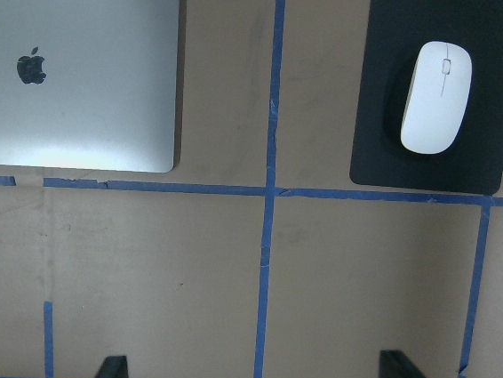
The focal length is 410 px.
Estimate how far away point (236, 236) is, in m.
0.46
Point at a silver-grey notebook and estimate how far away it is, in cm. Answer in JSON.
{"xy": [57, 84], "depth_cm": 43.4}
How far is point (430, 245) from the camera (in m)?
0.46
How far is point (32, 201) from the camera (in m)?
0.46
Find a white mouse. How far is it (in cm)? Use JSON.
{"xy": [436, 101], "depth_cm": 41.3}
